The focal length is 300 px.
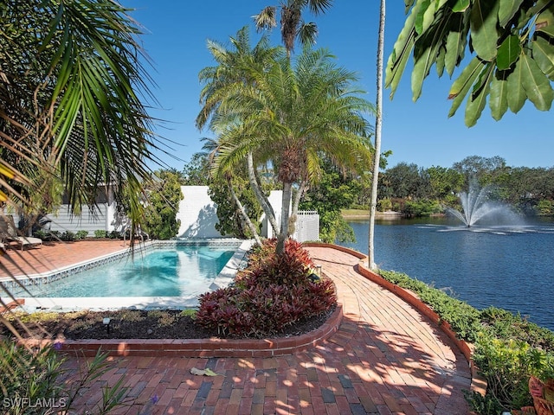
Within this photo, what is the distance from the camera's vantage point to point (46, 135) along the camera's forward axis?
189 centimetres

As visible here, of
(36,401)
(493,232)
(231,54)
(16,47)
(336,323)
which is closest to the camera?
(16,47)

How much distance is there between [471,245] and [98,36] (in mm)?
20204

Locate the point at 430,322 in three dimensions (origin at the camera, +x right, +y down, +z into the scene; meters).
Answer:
(2.87, 2.16, 5.57)

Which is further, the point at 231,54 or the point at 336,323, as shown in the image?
the point at 231,54

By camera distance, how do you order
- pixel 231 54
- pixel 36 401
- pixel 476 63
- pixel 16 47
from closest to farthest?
pixel 476 63, pixel 16 47, pixel 36 401, pixel 231 54

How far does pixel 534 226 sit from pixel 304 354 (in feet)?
102

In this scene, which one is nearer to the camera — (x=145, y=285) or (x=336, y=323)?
(x=336, y=323)

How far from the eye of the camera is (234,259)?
35.8 feet

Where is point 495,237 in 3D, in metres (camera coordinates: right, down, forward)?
(14.70, 2.01, 20.09)

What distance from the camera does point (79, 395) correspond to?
3.26 m

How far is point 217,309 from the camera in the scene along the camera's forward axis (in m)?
4.71

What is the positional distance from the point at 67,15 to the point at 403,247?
59.3 feet

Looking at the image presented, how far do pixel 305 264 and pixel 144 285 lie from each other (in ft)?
18.1

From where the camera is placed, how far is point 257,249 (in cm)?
1045

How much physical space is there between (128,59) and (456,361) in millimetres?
5275

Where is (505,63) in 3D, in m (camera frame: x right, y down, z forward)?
(0.94, -0.59, 1.23)

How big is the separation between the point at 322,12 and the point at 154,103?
12.7m

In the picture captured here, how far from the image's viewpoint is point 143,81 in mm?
2137

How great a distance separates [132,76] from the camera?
80.9 inches

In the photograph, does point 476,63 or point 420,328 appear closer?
point 476,63

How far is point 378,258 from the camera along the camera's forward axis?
14516mm

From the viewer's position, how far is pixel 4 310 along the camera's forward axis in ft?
3.72
